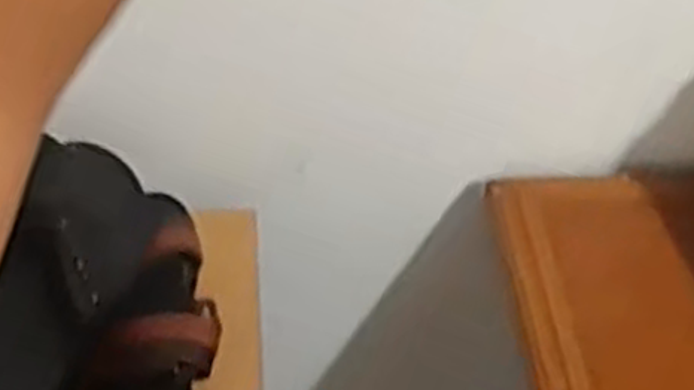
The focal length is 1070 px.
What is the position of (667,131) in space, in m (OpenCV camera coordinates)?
(0.282, -0.054, 0.984)

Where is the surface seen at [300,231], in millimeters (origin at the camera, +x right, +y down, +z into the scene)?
(-43, 33, 978)

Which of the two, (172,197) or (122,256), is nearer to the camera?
(122,256)

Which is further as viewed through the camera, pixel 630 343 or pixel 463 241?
pixel 463 241

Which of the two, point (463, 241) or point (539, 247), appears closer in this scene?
point (539, 247)

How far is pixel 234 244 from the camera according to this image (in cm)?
90.9

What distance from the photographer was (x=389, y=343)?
1399mm

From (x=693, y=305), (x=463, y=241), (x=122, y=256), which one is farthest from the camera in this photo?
(x=463, y=241)

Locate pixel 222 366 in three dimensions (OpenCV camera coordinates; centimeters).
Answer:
(-9.4, 13.0, 80.0)

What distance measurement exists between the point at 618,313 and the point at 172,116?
39.7cm

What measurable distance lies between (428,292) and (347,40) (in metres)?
0.587

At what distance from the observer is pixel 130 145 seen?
34.01 inches

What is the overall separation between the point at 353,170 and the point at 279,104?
0.356 ft

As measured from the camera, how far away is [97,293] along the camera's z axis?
2.491 feet

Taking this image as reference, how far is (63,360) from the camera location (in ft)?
2.422

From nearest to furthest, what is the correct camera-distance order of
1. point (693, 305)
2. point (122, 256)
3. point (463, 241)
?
1. point (122, 256)
2. point (693, 305)
3. point (463, 241)

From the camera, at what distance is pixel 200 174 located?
35.61 inches

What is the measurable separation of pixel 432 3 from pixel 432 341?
639 millimetres

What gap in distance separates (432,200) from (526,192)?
89 millimetres

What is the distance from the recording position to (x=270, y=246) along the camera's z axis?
0.976 m

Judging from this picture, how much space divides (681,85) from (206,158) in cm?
41.0

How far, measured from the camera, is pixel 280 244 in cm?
97.7

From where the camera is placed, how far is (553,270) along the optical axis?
0.923m
